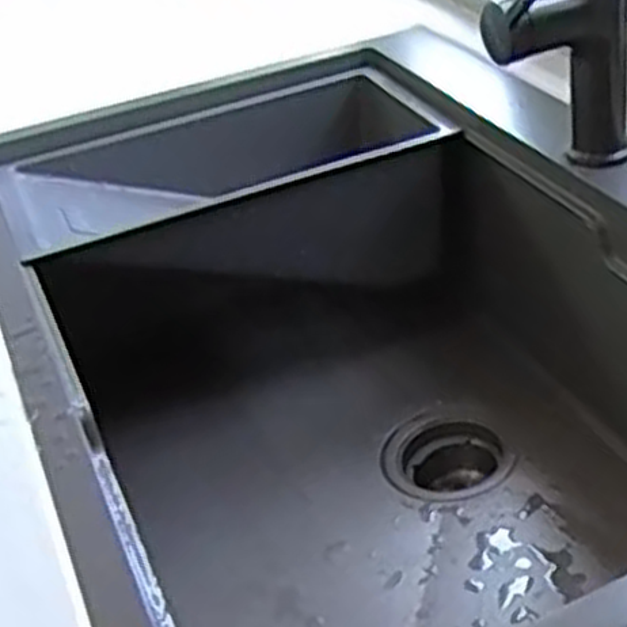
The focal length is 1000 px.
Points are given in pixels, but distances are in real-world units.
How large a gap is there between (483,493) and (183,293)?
1.105 ft

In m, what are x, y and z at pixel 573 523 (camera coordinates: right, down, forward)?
(0.198, 0.160, 0.739)

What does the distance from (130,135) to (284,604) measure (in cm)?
47.5

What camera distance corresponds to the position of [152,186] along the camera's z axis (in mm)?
1000

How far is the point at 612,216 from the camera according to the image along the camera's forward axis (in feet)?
2.29

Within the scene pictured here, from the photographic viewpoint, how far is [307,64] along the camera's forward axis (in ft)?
3.36

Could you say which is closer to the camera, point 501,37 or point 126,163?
point 501,37

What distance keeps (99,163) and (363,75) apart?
0.27 m

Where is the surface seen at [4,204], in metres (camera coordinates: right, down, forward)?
(-0.241, -0.085, 0.851)

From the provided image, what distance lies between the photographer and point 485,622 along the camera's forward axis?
26.66 inches

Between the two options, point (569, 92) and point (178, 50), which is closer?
point (569, 92)

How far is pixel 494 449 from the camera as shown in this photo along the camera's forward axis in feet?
2.85

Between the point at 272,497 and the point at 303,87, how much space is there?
0.42 meters

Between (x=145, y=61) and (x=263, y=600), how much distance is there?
2.949ft

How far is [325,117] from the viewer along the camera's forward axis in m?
1.04

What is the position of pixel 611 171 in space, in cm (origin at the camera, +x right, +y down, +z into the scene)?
(22.0, -10.5, 72.4)

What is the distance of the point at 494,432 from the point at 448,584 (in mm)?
196

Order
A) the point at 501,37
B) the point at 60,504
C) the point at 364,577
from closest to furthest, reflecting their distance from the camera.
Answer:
the point at 60,504 < the point at 501,37 < the point at 364,577

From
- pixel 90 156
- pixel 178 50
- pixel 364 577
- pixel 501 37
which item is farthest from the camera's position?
pixel 178 50

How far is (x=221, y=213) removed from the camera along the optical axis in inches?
33.01

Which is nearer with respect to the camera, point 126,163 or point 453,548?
point 453,548

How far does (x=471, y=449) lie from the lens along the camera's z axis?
2.851ft

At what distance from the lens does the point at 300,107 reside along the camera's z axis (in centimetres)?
102.8
